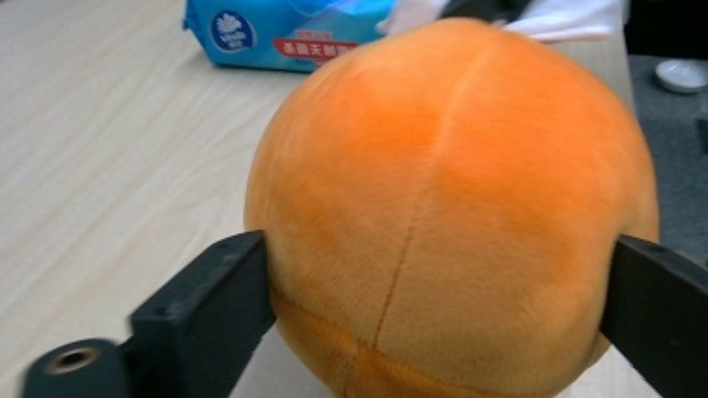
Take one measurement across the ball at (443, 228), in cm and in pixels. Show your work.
Physical span: about 9.0 cm
Opposite edges: (274, 285), (651, 159)
Span in pixels = sqrt((651 - 274)^2 + (285 - 159)^2) = 397 px
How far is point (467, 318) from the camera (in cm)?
6.9
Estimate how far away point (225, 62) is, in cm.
30.6
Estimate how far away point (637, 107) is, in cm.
132.9
